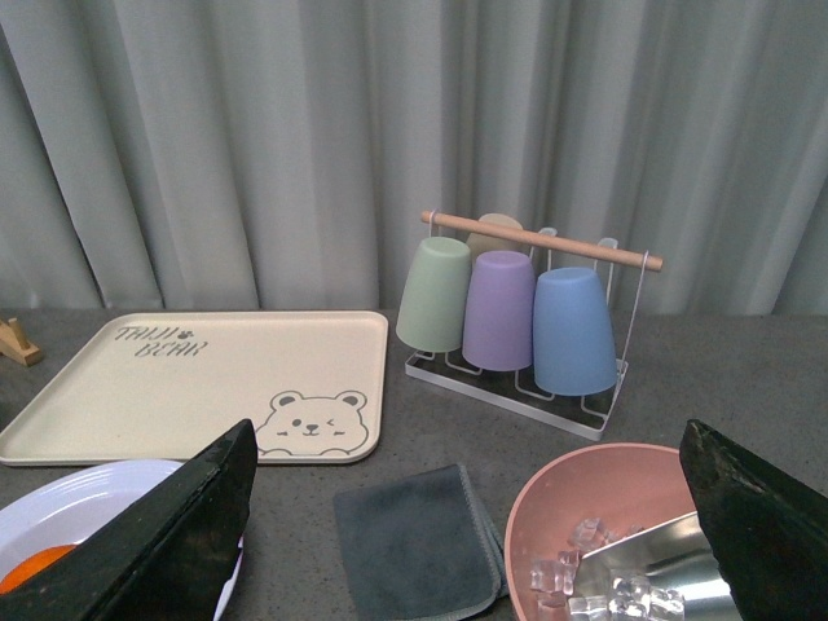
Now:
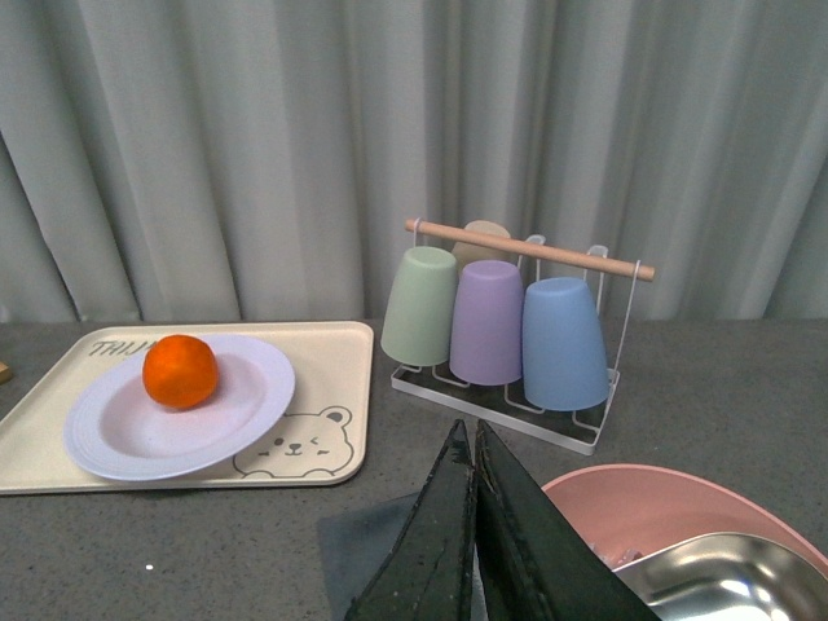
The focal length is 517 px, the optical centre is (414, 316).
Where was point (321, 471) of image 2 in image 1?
[337, 451]
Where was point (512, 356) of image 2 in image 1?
[523, 343]
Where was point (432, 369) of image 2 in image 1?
[445, 356]
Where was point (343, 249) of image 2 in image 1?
[359, 240]
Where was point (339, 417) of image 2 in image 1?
[354, 401]
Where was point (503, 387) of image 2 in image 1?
[514, 373]
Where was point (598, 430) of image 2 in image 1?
[606, 416]
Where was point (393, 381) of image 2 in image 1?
[407, 367]
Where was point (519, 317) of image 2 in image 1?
[530, 305]
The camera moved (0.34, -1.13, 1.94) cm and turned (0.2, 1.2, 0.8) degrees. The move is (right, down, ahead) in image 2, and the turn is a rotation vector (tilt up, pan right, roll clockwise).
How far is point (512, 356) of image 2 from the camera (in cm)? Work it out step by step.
Same point in image 1: (523, 343)
Lens distortion: small
Corrected for the turn = (523, 343) rotated by (-0.2, -1.2, -0.8) degrees = (512, 343)
Disparity in y = 343 − 356 = -13 px
Pixels from centre = 343 − 316 = 27 px
Depth = (focal length × move down − pixels from centre × move ahead) / disparity = (517 × (-1.13) − 27 × 1.94) / (-13) = (-584.21 − 52.38) / (-13) = -636.59 / (-13) = 49.0 cm
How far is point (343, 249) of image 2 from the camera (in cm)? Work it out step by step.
Same point in image 1: (359, 240)
Lens distortion: small
Corrected for the turn = (359, 240) rotated by (-0.2, -1.2, -0.8) degrees = (347, 243)
Disparity in y = 243 − 249 = -6 px, too small to triangulate
Depth ≈ 68.7 cm
